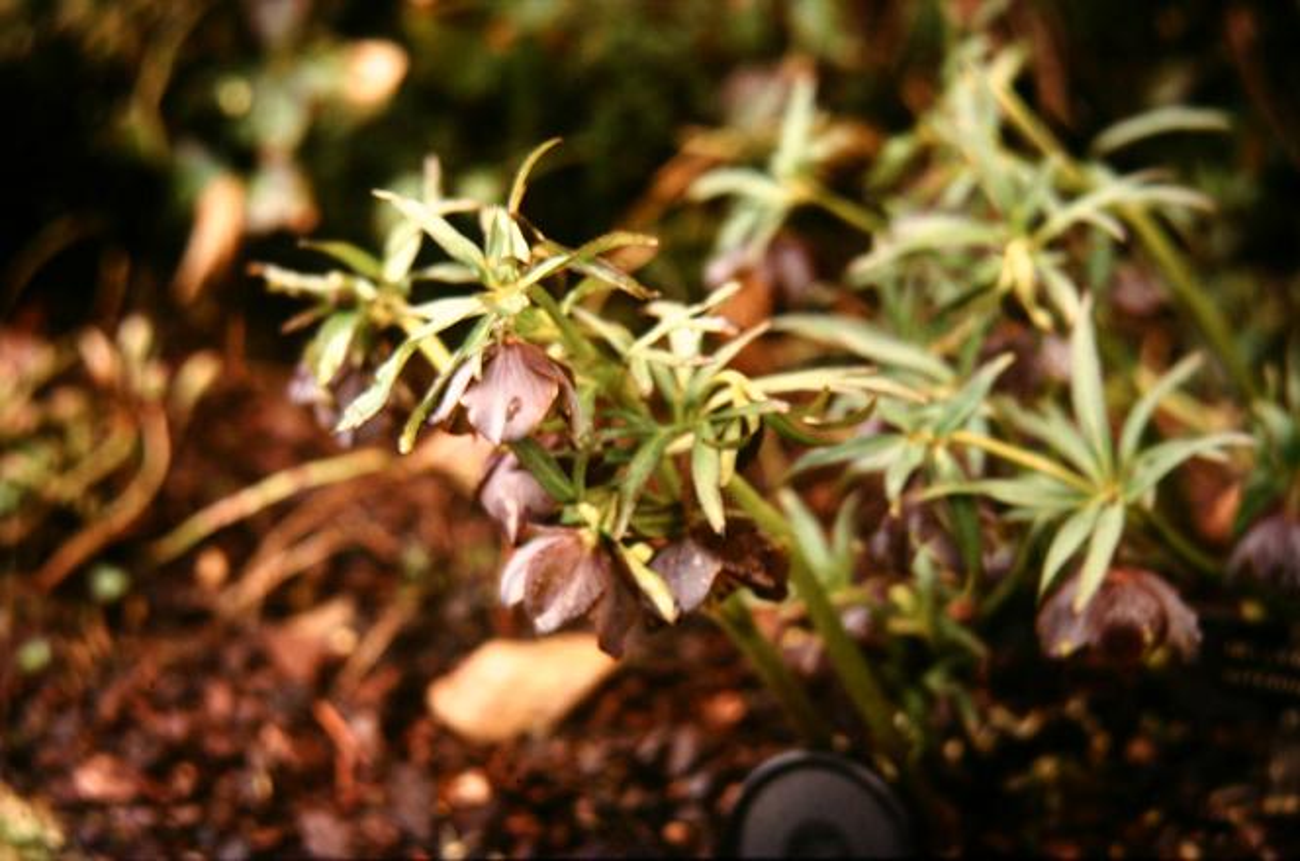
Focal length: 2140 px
Question: Who is nearer to the camera, the green stem near column 1150, row 239 or the nodding flower near column 1118, row 619?
Answer: nodding flower

Question: I'm about to grab the green stem near column 1150, row 239. How wide is it in m?
Answer: 0.008

Question: I want to know how far the rock near column 517, row 685 is from the camera. In m, please.
Answer: 0.798

Question: Longest side of the nodding flower near column 1118, row 619 — how long in m?
Answer: 0.047

